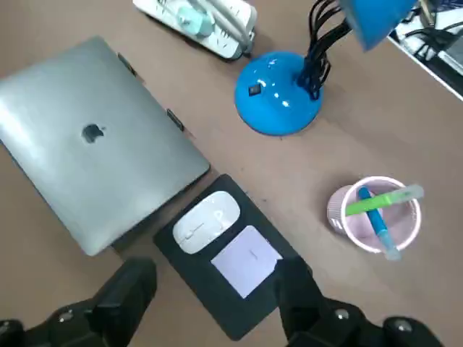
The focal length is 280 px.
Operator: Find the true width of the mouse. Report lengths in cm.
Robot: Probably around 5.9 centimeters.
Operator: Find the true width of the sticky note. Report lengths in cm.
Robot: My estimate is 8.6 centimeters.
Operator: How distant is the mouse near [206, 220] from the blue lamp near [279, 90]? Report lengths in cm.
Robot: 23.1 centimeters or so.
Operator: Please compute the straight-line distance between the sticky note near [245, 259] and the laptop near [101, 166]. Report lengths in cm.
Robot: I get 25.6 centimeters.
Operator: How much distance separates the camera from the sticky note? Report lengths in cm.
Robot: The sticky note sits about 43.2 centimeters away.
